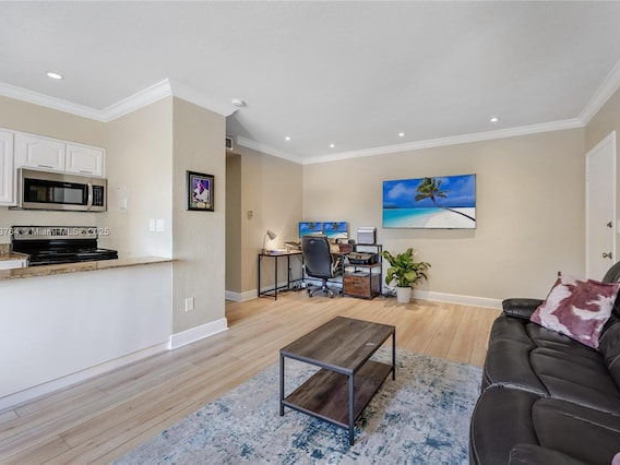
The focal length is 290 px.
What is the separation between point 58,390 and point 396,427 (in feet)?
7.77

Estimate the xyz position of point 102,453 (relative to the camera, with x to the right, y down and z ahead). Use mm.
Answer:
(-1079, 1151, 1527)

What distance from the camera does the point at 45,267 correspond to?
2082 mm

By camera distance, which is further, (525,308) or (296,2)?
(525,308)

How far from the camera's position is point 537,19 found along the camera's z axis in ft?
6.00

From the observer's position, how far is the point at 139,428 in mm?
1710

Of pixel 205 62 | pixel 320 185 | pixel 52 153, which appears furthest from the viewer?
pixel 320 185

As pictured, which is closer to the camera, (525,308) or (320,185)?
(525,308)

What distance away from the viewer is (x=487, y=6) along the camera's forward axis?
1722 mm

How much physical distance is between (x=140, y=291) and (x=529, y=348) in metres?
2.96

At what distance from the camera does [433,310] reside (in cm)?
395

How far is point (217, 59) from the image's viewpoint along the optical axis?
7.76 feet

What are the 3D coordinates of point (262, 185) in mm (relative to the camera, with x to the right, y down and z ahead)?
(-795, -807, 4896)

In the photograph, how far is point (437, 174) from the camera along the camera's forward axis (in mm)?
4429

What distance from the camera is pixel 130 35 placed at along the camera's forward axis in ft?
6.86

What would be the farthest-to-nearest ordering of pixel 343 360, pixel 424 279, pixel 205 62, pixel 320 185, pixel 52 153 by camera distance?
pixel 320 185, pixel 424 279, pixel 52 153, pixel 205 62, pixel 343 360

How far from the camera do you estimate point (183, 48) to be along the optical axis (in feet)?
7.30

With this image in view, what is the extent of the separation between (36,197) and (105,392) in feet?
7.61

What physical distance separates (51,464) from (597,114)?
525cm

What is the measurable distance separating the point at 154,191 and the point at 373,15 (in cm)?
248

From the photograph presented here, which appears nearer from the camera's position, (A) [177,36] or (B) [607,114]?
(A) [177,36]

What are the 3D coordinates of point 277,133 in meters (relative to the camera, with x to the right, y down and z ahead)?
(-0.46, -1.46, 4.24)

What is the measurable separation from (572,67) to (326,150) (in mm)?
3340
